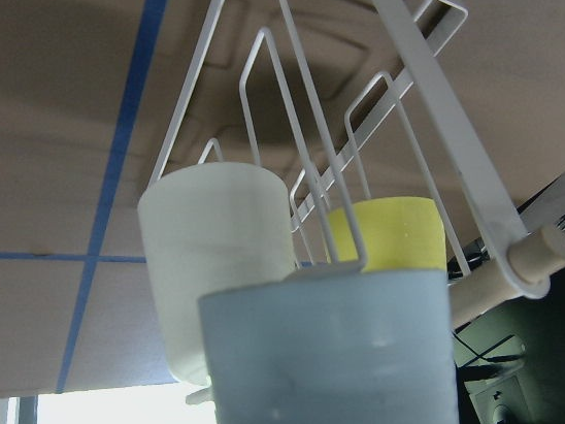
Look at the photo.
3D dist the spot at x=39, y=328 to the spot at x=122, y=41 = 0.38 m
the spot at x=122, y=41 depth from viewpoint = 0.25 m
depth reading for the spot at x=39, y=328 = 0.51 m
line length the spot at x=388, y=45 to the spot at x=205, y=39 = 0.11 m
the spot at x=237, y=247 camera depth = 0.20 m
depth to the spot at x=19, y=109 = 0.27 m
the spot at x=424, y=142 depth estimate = 0.37 m
